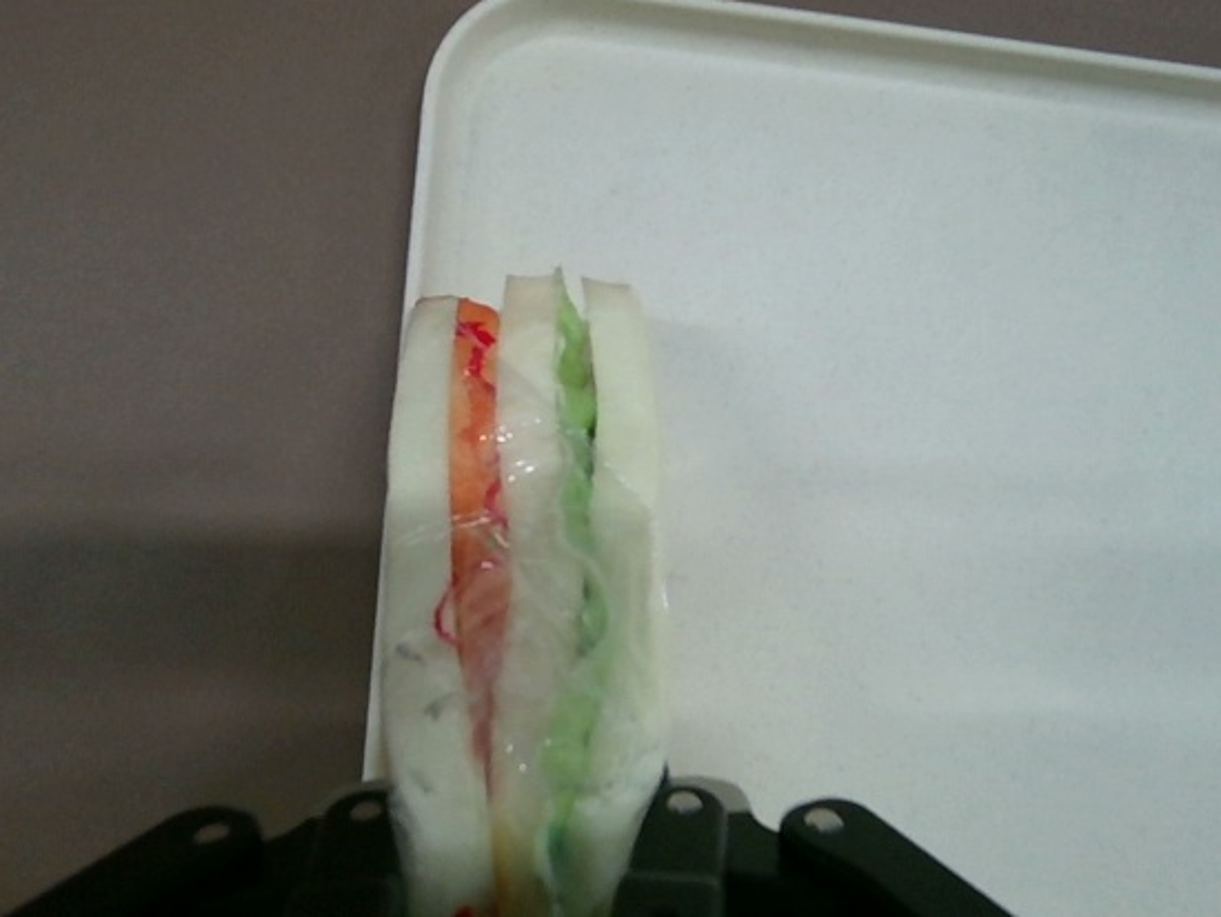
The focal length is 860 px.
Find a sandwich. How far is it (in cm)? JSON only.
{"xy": [525, 593], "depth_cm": 11.7}
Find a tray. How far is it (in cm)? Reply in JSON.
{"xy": [1006, 311], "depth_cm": 24.2}
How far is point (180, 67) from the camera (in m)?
0.22
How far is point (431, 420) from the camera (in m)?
0.13
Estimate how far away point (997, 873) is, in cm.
22.6
